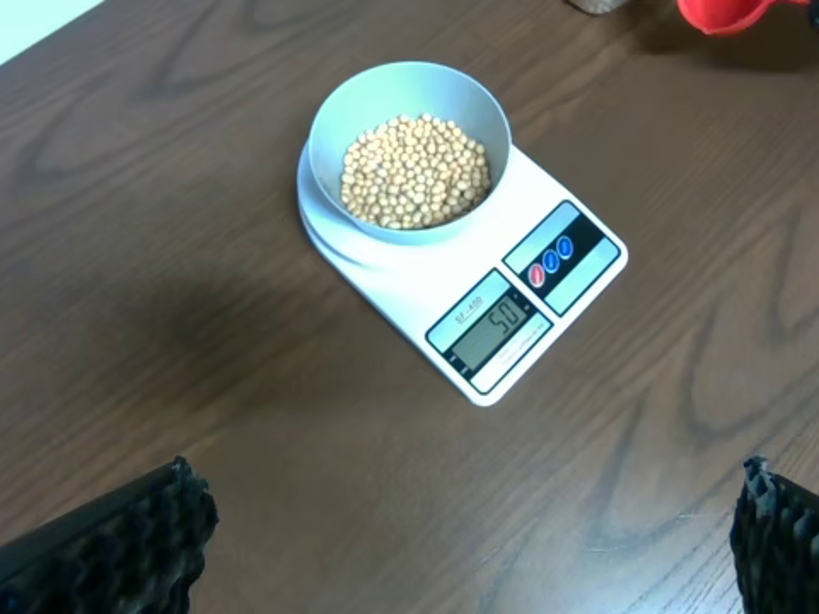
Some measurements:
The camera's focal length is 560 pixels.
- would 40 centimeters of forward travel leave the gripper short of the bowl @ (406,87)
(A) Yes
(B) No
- (B) No
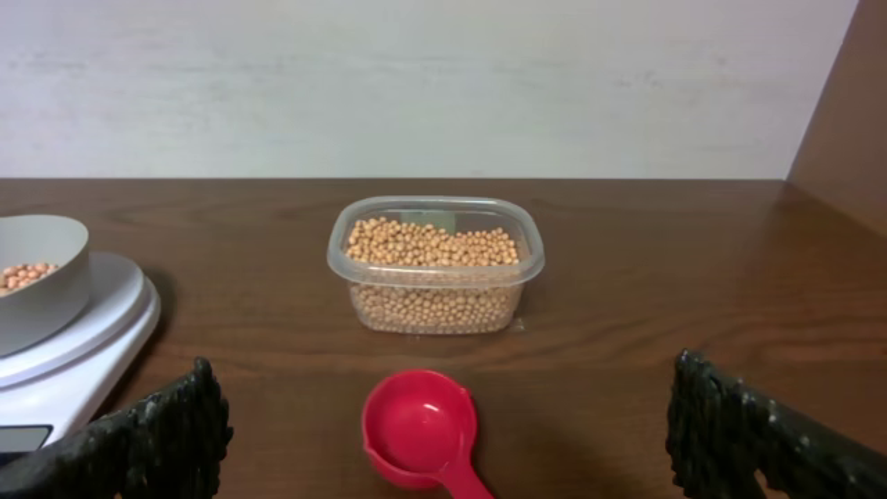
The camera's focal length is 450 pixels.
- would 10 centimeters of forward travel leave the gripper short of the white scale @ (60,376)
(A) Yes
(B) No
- (A) Yes
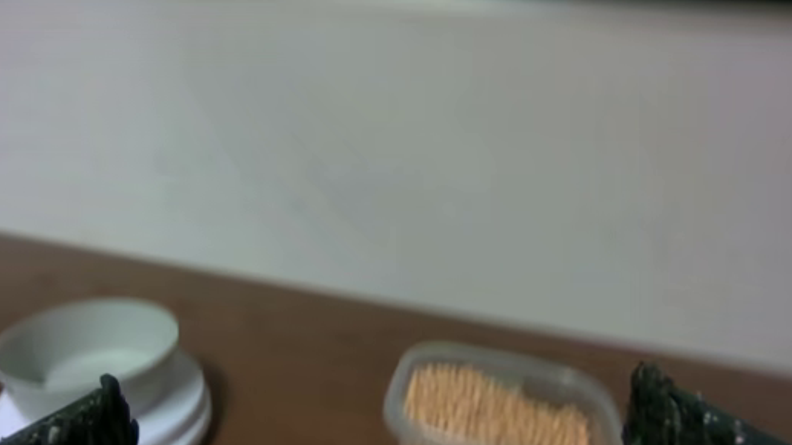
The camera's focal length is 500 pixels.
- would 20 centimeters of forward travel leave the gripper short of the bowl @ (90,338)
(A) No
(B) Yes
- (B) Yes
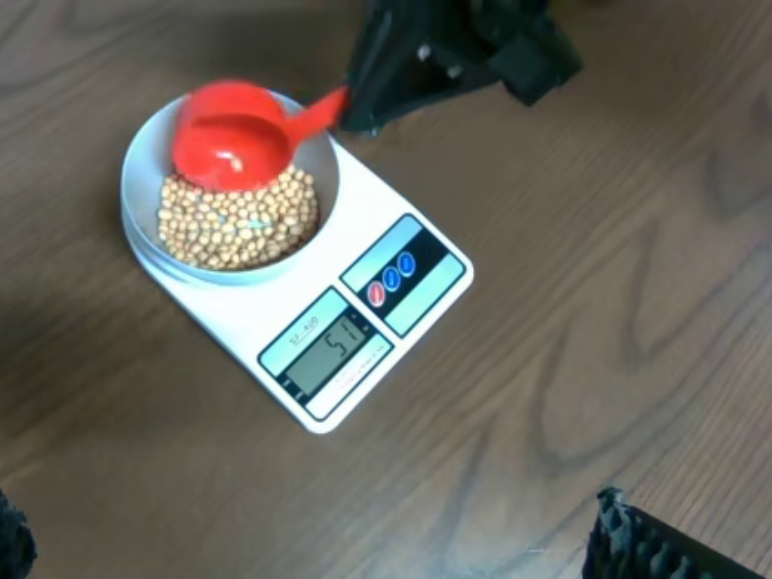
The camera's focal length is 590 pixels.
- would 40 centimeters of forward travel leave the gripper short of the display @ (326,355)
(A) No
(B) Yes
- (A) No
